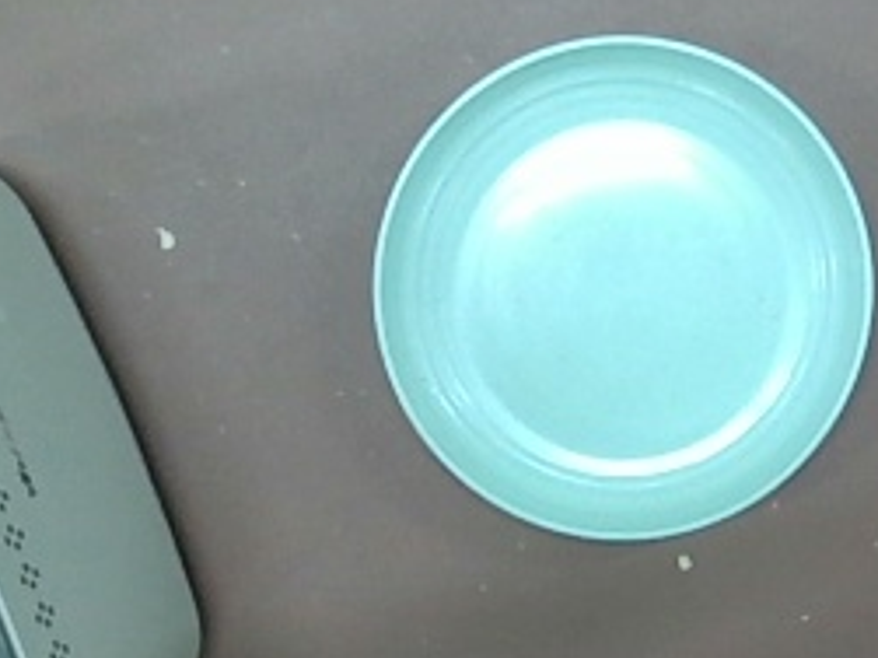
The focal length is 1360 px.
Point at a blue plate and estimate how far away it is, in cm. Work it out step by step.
Pixel: (620, 253)
Edges: (624, 40), (624, 537)
Span in the image = 537 − 40 = 497 px
Physical span ≈ 19.7 cm
Depth = focal length × physical span / span in the image = 1360 × 19.7 / 497 = 53.9 cm
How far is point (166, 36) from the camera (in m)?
0.541
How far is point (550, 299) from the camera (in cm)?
55.4
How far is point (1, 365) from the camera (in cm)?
46.0
